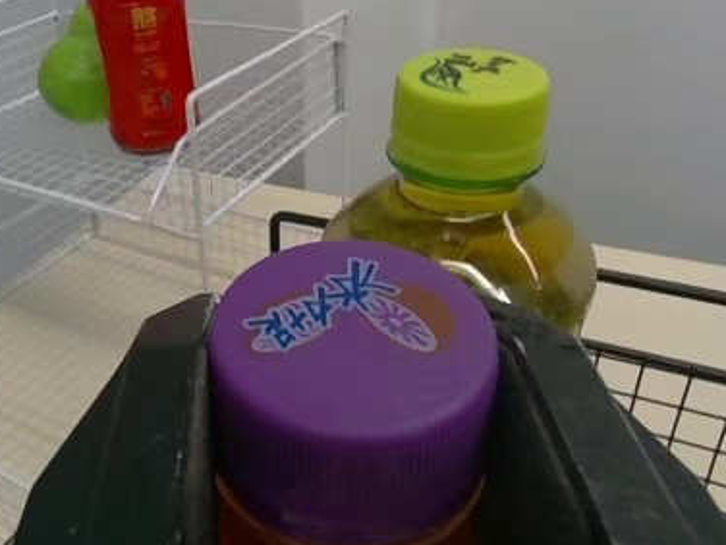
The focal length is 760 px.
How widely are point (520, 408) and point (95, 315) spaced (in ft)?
1.804

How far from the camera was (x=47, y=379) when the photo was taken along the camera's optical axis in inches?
20.30

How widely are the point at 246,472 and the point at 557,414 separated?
0.030 metres

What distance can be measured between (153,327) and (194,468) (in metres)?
0.021

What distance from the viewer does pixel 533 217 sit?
0.532ft

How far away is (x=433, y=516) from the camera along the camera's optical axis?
78 millimetres

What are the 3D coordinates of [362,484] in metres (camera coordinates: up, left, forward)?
(-0.020, 0.000, 0.072)

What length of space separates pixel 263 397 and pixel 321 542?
16 mm

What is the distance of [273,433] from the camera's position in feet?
0.236

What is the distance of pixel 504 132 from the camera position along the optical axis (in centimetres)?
14.2

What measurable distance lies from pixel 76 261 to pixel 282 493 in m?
0.614

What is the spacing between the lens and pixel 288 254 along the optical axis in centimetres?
9.2

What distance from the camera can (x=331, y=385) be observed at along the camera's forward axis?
7.5 cm

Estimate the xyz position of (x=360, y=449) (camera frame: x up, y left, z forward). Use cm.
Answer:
(-1.6, 0.0, 7.0)

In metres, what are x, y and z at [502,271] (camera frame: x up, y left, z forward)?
(0.000, -0.027, 0.157)

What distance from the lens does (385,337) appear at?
0.264 feet

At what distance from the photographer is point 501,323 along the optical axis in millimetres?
85
